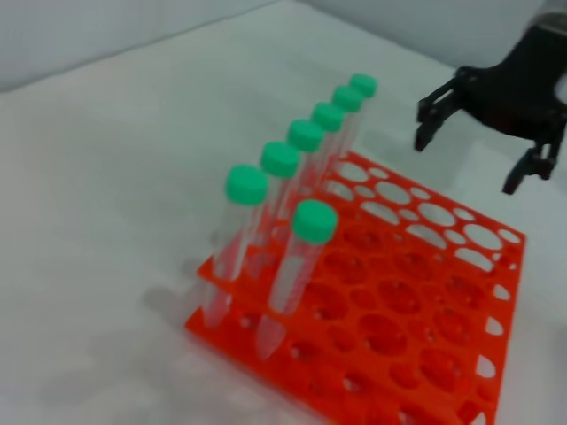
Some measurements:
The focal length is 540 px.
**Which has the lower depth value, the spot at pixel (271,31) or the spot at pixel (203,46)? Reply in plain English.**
The spot at pixel (203,46) is in front.

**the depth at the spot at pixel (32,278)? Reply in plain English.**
Close to 31.1 cm.

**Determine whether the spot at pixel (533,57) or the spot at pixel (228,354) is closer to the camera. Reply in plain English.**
That's the spot at pixel (228,354).

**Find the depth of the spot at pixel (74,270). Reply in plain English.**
I'd estimate 32.4 cm.

